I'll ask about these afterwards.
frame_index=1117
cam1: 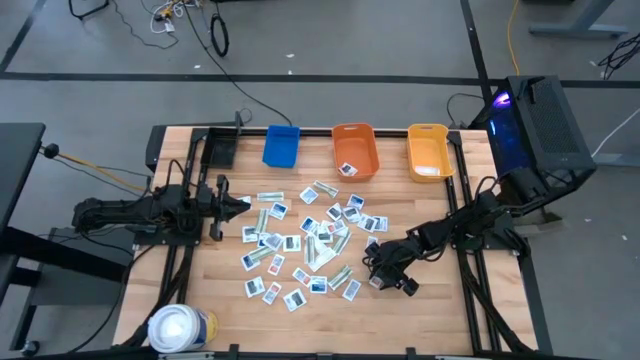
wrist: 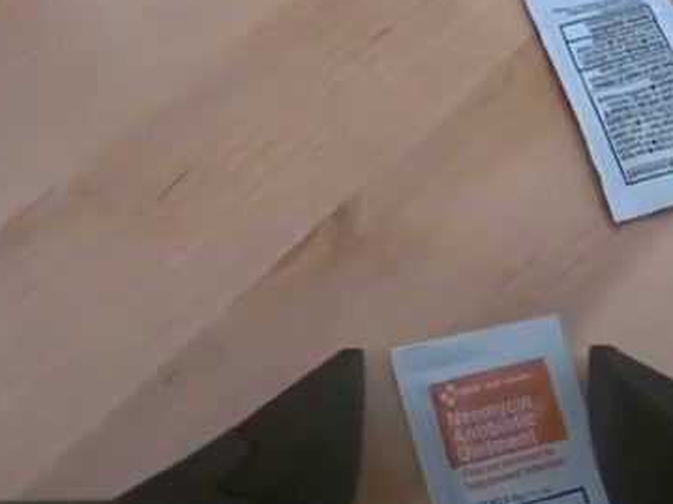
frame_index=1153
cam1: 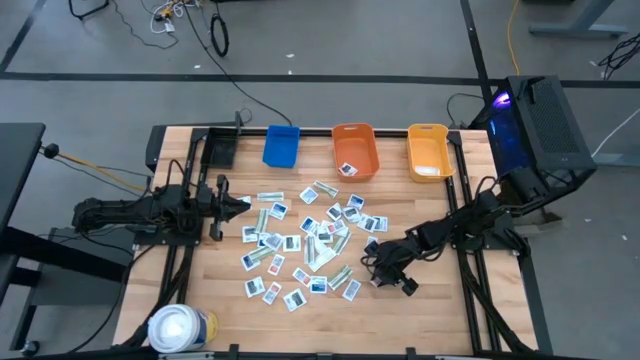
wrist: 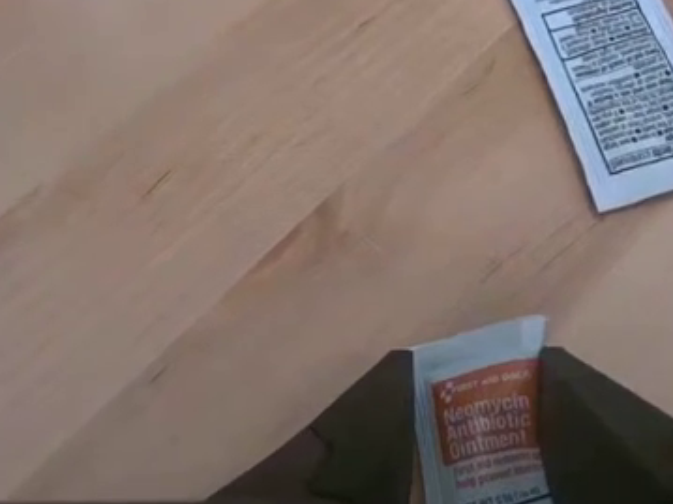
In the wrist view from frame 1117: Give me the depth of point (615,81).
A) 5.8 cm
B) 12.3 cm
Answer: B
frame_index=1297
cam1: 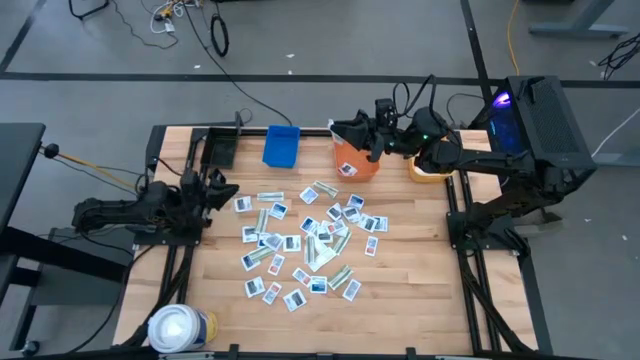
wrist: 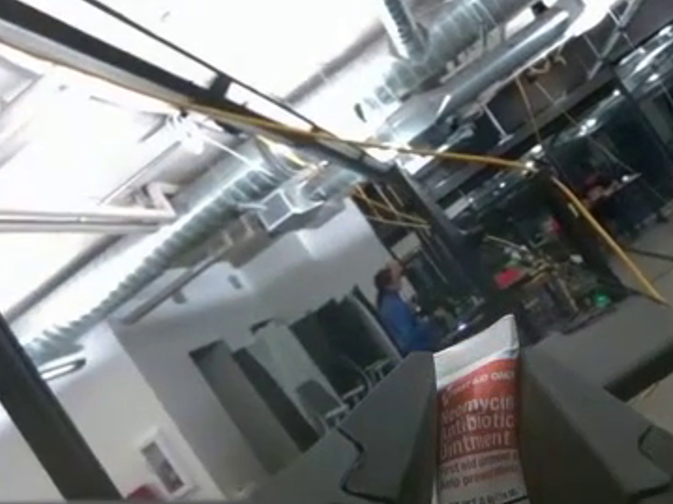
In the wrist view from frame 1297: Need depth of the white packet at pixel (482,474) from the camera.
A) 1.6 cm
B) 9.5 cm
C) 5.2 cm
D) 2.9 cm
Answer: B
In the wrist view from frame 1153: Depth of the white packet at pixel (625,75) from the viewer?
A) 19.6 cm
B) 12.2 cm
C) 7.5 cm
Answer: B
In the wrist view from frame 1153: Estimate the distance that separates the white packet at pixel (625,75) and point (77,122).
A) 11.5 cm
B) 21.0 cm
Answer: A
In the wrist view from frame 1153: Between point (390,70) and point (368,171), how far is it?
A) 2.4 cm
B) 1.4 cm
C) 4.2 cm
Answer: A
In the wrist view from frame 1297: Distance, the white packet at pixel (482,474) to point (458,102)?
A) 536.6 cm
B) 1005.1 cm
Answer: A
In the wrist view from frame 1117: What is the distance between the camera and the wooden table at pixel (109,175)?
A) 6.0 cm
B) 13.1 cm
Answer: B
